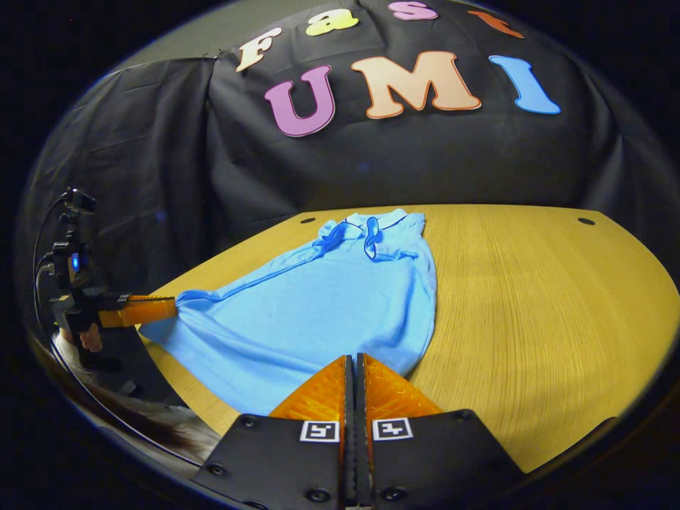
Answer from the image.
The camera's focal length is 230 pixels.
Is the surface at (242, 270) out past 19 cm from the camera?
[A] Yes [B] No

A

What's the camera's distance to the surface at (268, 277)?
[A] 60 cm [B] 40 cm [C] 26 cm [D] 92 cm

B

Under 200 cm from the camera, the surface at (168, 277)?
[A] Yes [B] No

A

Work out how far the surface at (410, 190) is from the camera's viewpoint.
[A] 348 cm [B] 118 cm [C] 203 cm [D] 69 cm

D

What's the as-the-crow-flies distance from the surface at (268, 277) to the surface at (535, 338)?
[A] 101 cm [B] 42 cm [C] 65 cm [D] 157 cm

B

